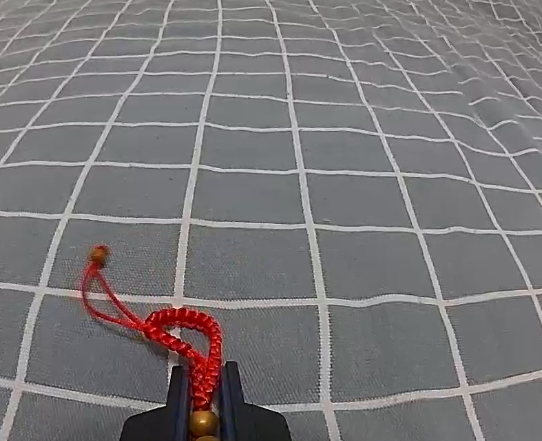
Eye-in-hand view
Find the distance between the surface at <310, 384> and the camera.
4.7 inches
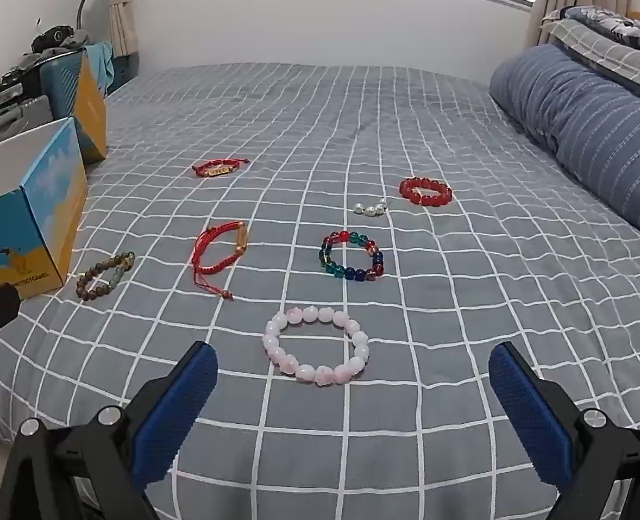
Find the distance between the surface at <576, 256> and the camera.
12.2 inches
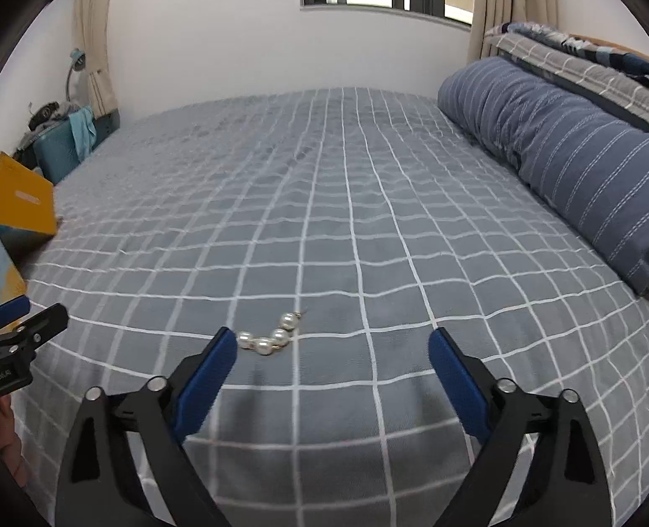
Find the distance between the surface at <502, 169> and the camera.
17.9 inches
